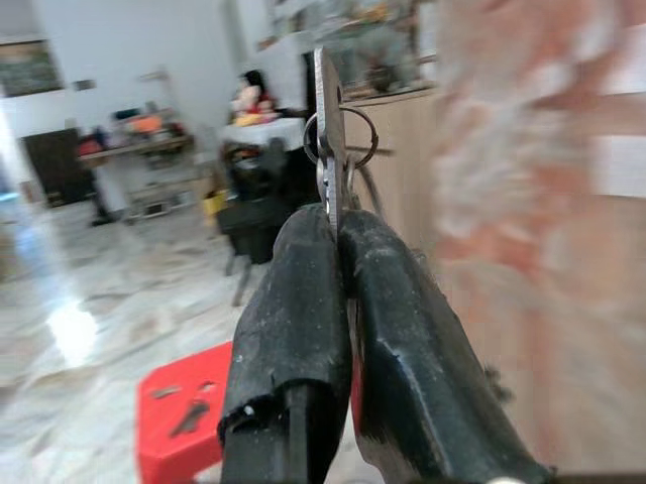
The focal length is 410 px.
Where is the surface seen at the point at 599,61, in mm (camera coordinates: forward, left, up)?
(246, -173, 111)

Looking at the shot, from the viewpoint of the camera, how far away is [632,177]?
0.241 meters

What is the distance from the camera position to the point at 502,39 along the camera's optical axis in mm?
311

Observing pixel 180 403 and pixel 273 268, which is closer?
pixel 273 268

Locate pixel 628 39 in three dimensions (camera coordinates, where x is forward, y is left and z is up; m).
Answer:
(0.229, -0.178, 0.115)

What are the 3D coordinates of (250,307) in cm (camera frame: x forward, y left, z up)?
(6.4, 1.1, -1.1)

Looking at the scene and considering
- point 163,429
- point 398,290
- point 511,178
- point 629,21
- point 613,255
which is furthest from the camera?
point 163,429

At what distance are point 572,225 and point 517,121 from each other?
9.1cm

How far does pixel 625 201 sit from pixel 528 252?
0.090m

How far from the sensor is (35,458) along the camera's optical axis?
111.6 centimetres

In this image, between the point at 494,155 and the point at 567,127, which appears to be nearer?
the point at 567,127

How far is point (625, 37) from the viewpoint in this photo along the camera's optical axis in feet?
0.756

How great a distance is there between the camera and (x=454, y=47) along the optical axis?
362mm

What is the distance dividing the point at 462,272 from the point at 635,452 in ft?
0.630

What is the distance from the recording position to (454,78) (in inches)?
14.56

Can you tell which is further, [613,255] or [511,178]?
[511,178]

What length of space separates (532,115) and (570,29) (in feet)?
0.195

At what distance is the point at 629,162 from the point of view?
0.791 feet

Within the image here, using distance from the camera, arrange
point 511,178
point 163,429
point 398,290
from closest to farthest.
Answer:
point 398,290 → point 511,178 → point 163,429

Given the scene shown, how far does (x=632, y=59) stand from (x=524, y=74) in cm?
7.7

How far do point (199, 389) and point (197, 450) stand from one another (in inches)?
5.14

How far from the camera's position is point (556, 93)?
0.277 m

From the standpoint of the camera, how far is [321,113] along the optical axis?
3.75 inches
